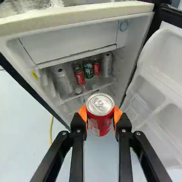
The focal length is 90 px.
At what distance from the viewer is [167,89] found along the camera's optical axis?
0.266 m

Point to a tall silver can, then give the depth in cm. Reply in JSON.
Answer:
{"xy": [107, 64], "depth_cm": 55.3}

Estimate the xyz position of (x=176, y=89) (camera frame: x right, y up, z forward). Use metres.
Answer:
(0.269, 0.006, 0.255)

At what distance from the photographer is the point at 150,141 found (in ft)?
1.365

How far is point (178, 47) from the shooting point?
0.226 meters

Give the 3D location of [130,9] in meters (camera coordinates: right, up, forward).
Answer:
(0.106, 0.219, 0.236)

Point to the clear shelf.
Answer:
[90,87]

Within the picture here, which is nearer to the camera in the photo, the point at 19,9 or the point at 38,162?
the point at 19,9

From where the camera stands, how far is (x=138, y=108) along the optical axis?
40.2 cm

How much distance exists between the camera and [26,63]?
29.1 centimetres

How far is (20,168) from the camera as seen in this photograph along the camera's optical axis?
681mm

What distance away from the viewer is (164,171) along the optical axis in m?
0.071

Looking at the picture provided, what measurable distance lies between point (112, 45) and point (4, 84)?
1.471m

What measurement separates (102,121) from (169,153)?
1.327 feet

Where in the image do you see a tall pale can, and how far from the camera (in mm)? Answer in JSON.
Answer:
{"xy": [63, 81], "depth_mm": 492}

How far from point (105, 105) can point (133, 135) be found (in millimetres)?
66

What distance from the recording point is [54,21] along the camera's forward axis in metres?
0.206

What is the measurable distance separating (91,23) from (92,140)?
30.75 inches

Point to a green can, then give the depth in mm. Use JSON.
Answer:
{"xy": [88, 70], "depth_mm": 584}

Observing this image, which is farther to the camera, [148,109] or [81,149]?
[148,109]

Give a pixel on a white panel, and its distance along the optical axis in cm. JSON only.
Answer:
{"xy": [68, 42], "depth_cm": 32.0}

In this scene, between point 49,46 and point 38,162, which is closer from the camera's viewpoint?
point 49,46
